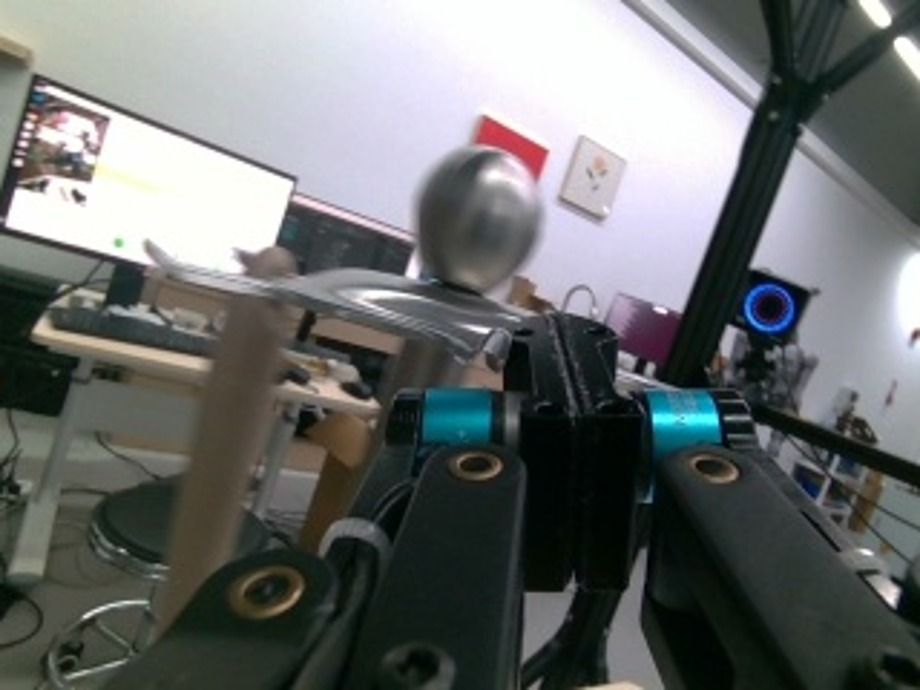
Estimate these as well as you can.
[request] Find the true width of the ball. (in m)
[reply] Around 0.030 m
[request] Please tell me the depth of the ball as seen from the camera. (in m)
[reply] Around 0.146 m
